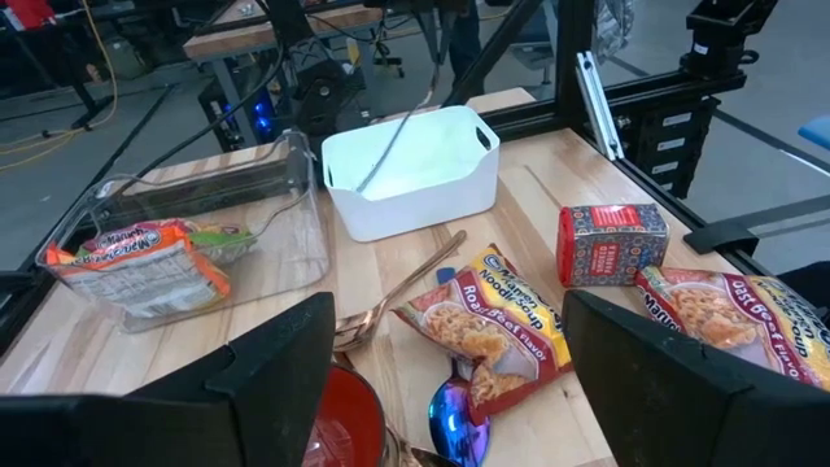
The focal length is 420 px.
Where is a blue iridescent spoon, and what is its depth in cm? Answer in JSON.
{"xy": [459, 439], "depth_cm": 29.0}
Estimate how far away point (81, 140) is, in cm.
349.9
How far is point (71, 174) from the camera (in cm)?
299.5
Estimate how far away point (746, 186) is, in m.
1.819
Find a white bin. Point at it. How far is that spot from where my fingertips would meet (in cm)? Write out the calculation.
Where the fingertips would meet: at (456, 311), depth: about 11.0 cm
White bin: at (450, 193), depth: about 47.0 cm
Ahead = object depth - fingertip depth = 47.0 - 11.0 = 36.0 cm
Right of the fingertips: about 2.7 cm
Down from the fingertips: about -6.8 cm
Distance = sqrt(ahead^2 + right^2 + down^2) = sqrt(36.0^2 + 2.7^2 + (-6.8)^2) = 36.7 cm
